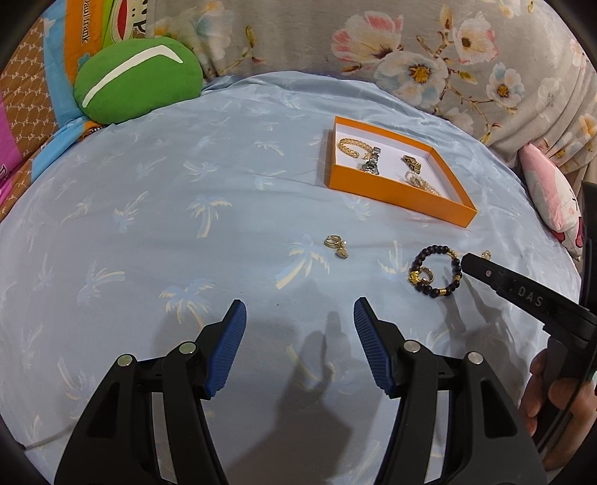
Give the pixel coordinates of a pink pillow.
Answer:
[556, 197]

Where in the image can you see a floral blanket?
[410, 40]

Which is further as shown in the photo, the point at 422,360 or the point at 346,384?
the point at 346,384

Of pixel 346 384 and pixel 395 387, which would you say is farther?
pixel 346 384

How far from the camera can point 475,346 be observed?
140 millimetres

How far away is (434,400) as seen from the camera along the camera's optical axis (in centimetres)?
4.6

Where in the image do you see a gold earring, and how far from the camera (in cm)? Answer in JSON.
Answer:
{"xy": [335, 246], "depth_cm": 19.1}

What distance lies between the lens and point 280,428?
9.6 cm

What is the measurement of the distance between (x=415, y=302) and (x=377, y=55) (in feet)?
2.044

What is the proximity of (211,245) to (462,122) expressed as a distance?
0.817 metres

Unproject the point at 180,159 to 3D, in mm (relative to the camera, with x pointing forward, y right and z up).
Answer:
(256, -153, 106)

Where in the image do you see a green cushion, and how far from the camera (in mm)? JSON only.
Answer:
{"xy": [137, 80], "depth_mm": 325}

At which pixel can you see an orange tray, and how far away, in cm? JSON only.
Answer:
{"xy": [395, 192], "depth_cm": 24.2}

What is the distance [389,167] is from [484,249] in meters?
0.190

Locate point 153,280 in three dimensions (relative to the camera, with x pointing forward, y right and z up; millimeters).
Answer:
(144, -107, -28)

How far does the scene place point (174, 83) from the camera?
1.293ft

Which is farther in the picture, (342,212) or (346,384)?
(342,212)

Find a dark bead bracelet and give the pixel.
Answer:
(434, 274)

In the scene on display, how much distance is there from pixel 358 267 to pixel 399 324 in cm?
5.8

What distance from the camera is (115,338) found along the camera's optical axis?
0.108 metres

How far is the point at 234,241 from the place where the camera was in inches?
7.13

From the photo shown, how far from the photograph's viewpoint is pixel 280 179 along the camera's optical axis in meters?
0.252

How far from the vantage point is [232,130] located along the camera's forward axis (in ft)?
1.101
